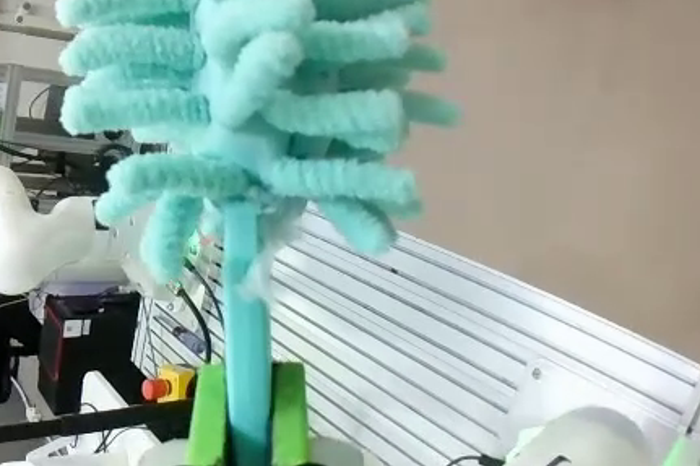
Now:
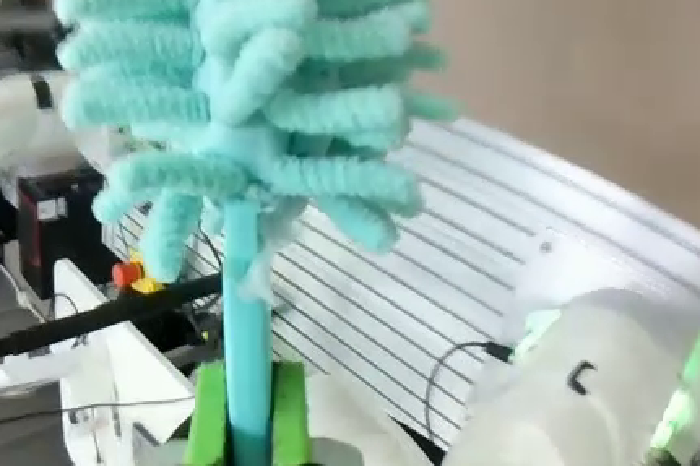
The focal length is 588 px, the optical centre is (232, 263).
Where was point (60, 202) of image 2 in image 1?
[86, 323]
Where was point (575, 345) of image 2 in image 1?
[556, 446]
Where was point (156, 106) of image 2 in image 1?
moved
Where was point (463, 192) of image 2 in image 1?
[467, 326]
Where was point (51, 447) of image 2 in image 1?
out of view
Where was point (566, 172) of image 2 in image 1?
[554, 307]
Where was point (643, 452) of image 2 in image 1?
out of view
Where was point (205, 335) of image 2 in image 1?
hidden
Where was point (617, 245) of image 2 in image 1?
[597, 369]
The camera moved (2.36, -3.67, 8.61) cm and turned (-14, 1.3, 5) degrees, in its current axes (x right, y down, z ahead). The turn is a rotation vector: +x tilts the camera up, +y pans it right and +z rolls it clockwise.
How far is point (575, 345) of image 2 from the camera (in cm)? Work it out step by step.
Match in image 1: (556, 446)
Lens distortion: too large to triangulate
Estimated depth ≈ 37.9 cm
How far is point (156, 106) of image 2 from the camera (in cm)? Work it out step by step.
Match in image 1: it moved, so can't triangulate
Estimated depth ≈ 10.7 cm
